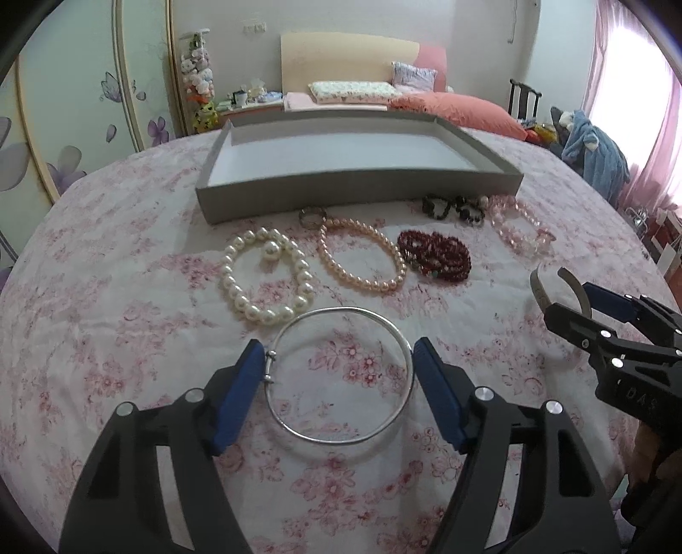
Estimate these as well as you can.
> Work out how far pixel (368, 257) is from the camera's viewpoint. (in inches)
The camera is 7.0 inches from pixel (368, 257).
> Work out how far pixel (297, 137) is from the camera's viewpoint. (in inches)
The camera is 12.5 inches from pixel (297, 137).
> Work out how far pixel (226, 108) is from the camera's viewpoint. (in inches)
The camera is 59.5 inches from pixel (226, 108).
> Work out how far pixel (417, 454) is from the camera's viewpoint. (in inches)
The camera is 3.9 inches from pixel (417, 454).
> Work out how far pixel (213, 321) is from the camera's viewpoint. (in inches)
The camera is 5.5 inches from pixel (213, 321).
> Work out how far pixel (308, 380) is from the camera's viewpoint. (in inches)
The camera is 4.8 inches from pixel (308, 380).
